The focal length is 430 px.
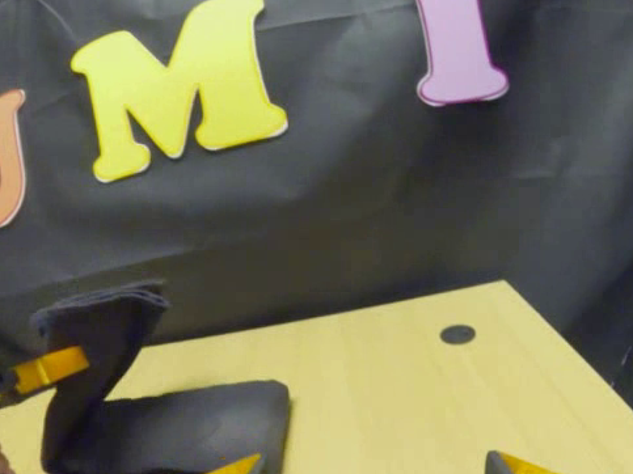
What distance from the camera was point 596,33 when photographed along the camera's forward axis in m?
0.586

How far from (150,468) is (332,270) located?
465mm

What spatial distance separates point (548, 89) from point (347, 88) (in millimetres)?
360

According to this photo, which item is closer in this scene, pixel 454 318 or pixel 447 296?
pixel 454 318

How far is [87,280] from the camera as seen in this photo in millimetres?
707

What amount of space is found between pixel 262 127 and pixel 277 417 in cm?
47.3

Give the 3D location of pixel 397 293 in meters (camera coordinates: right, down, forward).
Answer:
(0.148, 0.117, 0.749)

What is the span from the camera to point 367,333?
25.65 inches

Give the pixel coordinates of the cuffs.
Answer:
(104, 308)

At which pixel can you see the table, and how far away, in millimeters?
(399, 465), 359 millimeters

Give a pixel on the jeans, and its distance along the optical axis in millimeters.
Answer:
[176, 432], 432 millimeters

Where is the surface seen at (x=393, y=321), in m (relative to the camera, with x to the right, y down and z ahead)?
(0.127, 0.158, 0.674)

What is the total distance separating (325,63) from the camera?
615 mm

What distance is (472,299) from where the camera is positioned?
692 millimetres

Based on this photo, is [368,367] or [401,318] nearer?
[368,367]

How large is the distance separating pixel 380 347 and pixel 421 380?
112 mm

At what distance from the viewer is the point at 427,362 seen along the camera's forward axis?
21.04 inches

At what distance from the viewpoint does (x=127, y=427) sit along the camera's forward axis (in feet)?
1.500

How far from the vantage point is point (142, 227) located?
2.233 ft
